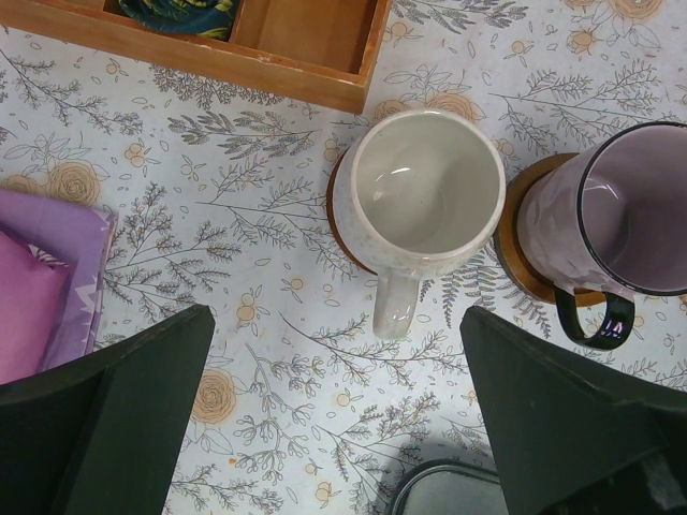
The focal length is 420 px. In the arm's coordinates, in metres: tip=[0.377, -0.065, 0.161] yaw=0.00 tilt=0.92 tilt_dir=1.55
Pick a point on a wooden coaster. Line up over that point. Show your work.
Wooden coaster: pixel (532, 283)
Where the gripper would land: (334, 298)
Error right in the image ≈ 0.138 m
Error up in the image ≈ 0.011 m
Image right, in the arm's axes = (cos(yaw), sin(yaw)) = (cos(0.00), sin(0.00)) = (1.000, 0.000)
Image up, in the arm's axes = (-sin(yaw), cos(yaw)) = (0.000, 1.000)
Move = error right * image right + error up * image up = 0.138 * (1.000, 0.000) + 0.011 * (0.000, 1.000) = (0.138, 0.011) m
New position = tip + move = (0.377, -0.065) + (0.138, 0.011) = (0.515, -0.054) m
Length of the move = sqrt(0.138^2 + 0.011^2) = 0.138 m
Lined up to begin with (within 0.02 m)? 0.138 >= 0.02, so no
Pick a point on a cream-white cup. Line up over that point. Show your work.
Cream-white cup: pixel (419, 199)
Where the gripper would land: (334, 298)
Error right in the image ≈ 0.058 m
Error up in the image ≈ 0.069 m
Image right, in the arm's axes = (cos(yaw), sin(yaw)) = (cos(0.00), sin(0.00)) = (1.000, 0.000)
Image up, in the arm's axes = (-sin(yaw), cos(yaw)) = (0.000, 1.000)
Move = error right * image right + error up * image up = 0.058 * (1.000, 0.000) + 0.069 * (0.000, 1.000) = (0.058, 0.069) m
New position = tip + move = (0.377, -0.065) + (0.058, 0.069) = (0.435, 0.004) m
Length of the move = sqrt(0.058^2 + 0.069^2) = 0.090 m
Lined up to begin with (within 0.02 m)? 0.090 >= 0.02, so no
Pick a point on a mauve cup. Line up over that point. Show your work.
Mauve cup: pixel (602, 224)
Where the gripper would land: (334, 298)
Error right in the image ≈ 0.187 m
Error up in the image ≈ 0.052 m
Image right, in the arm's axes = (cos(yaw), sin(yaw)) = (cos(0.00), sin(0.00)) = (1.000, 0.000)
Image up, in the arm's axes = (-sin(yaw), cos(yaw)) = (0.000, 1.000)
Move = error right * image right + error up * image up = 0.187 * (1.000, 0.000) + 0.052 * (0.000, 1.000) = (0.187, 0.052) m
New position = tip + move = (0.377, -0.065) + (0.187, 0.052) = (0.564, -0.013) m
Length of the move = sqrt(0.187^2 + 0.052^2) = 0.194 m
Lined up to begin with (within 0.02 m)? 0.194 >= 0.02, so no
